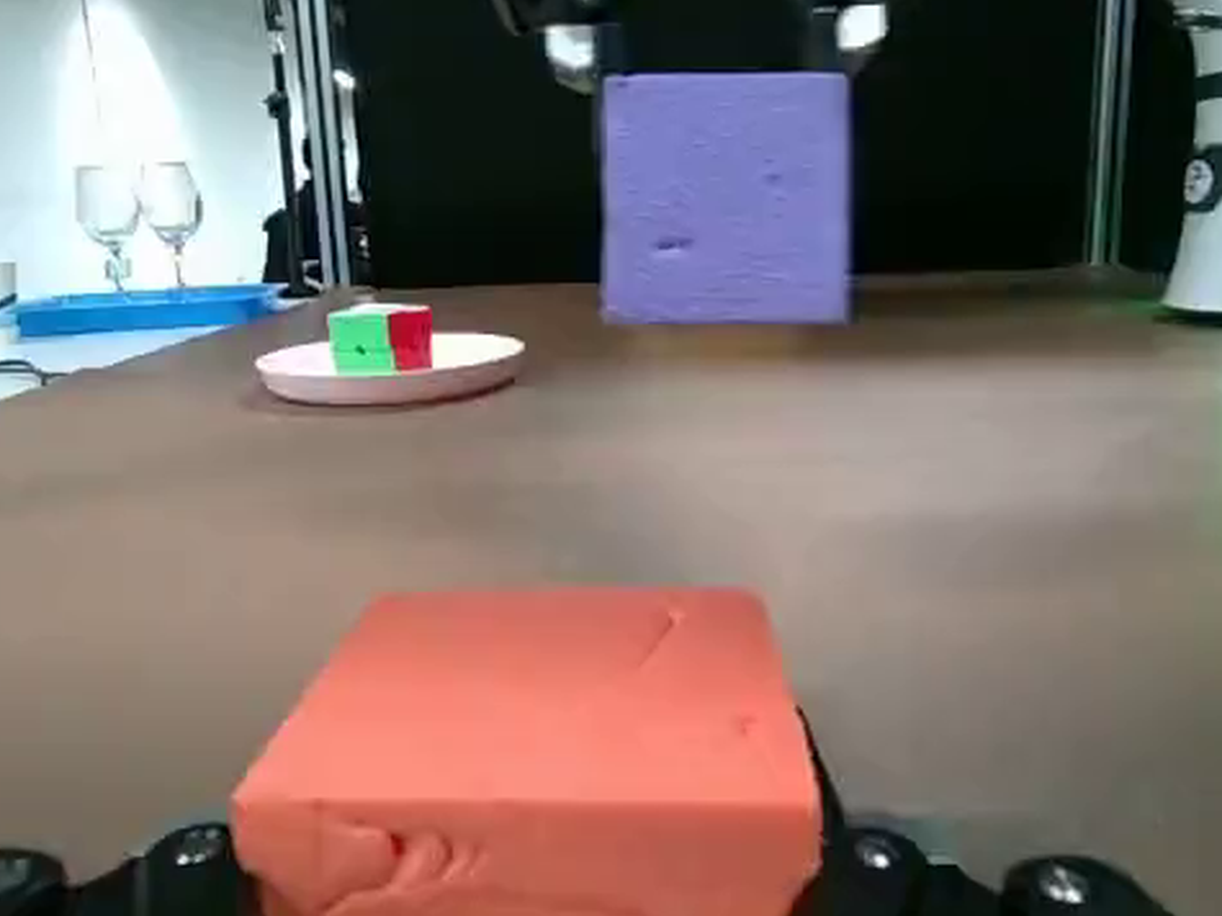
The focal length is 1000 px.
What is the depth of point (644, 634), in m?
0.127
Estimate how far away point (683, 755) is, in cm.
10.1
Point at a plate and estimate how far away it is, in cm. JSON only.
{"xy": [438, 382], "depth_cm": 63.3}
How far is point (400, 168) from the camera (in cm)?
149.6
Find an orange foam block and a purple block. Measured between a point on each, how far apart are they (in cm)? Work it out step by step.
Orange foam block: at (533, 806), depth ≈ 9.4 cm
Purple block: at (729, 163), depth ≈ 28.5 cm
Gap in the image plane ≈ 11.6 cm
Depth gap = 28.5 − 9.4 = 19.1 cm
Total distance = √(gap in the image plane² + depth gap²) = √(11.6² + 19.1²) = 22.3 cm
